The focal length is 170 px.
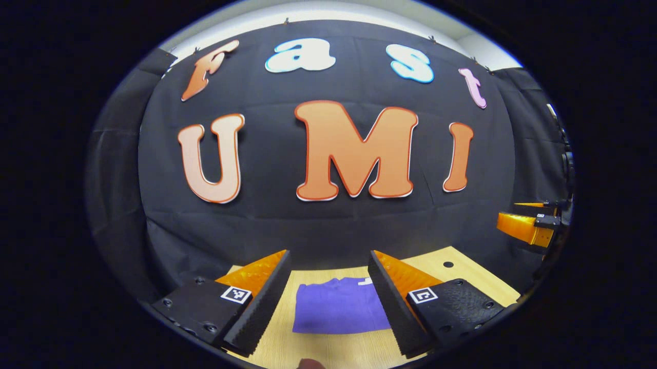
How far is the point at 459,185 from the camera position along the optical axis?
50.8cm

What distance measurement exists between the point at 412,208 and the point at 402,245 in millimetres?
205

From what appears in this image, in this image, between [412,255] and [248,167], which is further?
[412,255]

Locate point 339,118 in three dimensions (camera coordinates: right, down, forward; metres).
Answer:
(0.033, -0.230, 0.431)

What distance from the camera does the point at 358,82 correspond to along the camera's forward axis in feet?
1.320

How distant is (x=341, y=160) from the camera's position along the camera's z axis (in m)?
0.466

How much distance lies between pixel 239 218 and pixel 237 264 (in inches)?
12.26

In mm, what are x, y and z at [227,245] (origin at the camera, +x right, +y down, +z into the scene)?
(-422, 271, 565)

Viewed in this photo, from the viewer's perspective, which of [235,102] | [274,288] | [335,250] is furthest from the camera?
[335,250]

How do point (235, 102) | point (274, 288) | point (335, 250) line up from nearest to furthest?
point (274, 288)
point (235, 102)
point (335, 250)

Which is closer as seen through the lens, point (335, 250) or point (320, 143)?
point (320, 143)

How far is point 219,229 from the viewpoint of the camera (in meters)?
0.537

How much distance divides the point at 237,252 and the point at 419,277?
27.92 inches

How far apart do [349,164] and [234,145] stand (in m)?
0.364

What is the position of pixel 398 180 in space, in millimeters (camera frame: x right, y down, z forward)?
(225, -34, 490)

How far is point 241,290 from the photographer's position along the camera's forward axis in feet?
0.217

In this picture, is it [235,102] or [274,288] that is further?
[235,102]

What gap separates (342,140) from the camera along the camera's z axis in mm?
449

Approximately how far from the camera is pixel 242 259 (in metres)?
0.598

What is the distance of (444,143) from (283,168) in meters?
0.561

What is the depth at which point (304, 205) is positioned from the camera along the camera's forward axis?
0.513 m

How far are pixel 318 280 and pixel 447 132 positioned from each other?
0.825m

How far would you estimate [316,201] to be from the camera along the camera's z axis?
50.9cm
